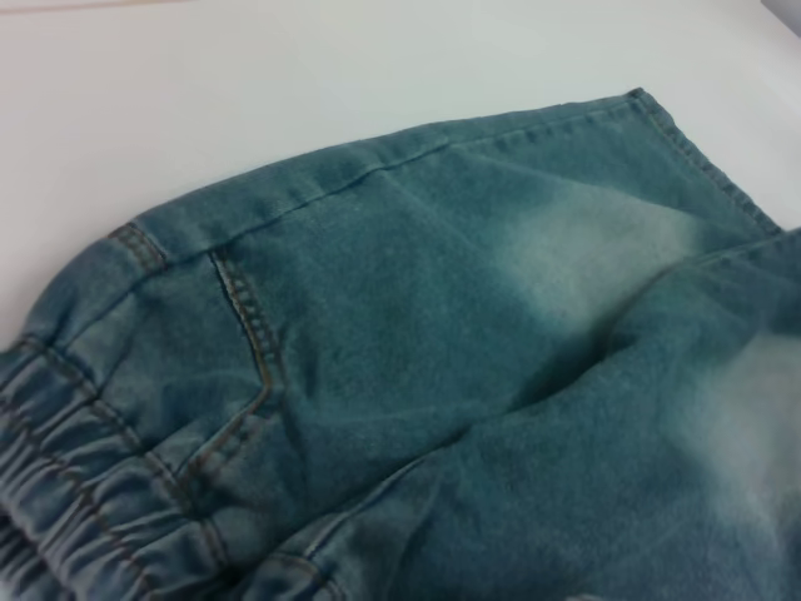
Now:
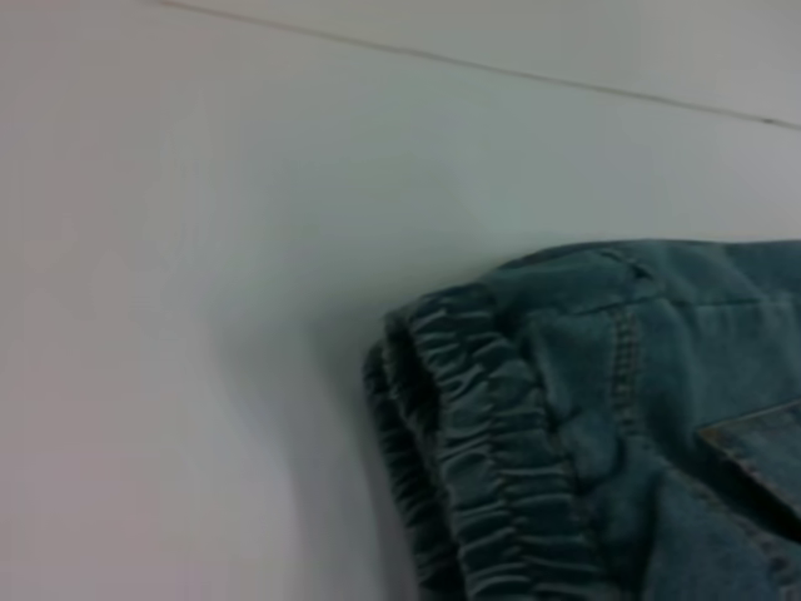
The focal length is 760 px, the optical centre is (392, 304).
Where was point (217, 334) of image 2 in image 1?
out of view
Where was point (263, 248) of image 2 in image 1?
out of view
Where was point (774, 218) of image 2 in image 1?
[425, 94]
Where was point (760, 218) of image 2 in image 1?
[410, 99]
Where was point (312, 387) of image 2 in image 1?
out of view
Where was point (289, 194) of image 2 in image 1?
out of view
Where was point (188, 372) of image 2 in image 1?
out of view
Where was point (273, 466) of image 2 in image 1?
out of view
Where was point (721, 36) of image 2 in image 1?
out of view
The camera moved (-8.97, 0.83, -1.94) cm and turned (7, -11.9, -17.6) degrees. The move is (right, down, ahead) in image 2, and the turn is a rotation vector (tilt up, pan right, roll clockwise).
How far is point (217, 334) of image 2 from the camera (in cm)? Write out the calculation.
Same point in image 1: out of view, so can't triangulate
Depth ≈ 25.8 cm
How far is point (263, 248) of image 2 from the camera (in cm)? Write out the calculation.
Same point in image 1: out of view, so can't triangulate
Depth ≈ 28.6 cm
